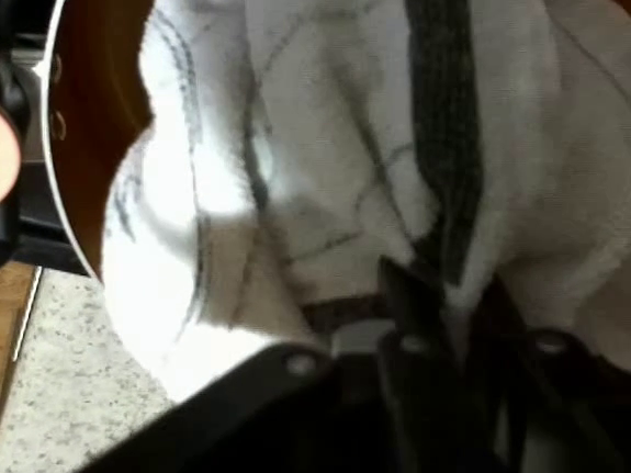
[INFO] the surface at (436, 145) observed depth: 15 centimetres
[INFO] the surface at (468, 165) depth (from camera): 15 centimetres
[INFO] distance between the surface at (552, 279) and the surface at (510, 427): 4 centimetres
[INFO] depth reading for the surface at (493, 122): 15 centimetres
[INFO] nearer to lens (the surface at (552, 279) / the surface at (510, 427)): The surface at (510, 427)
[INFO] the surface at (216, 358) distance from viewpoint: 15 centimetres
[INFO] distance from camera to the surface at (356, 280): 15 centimetres
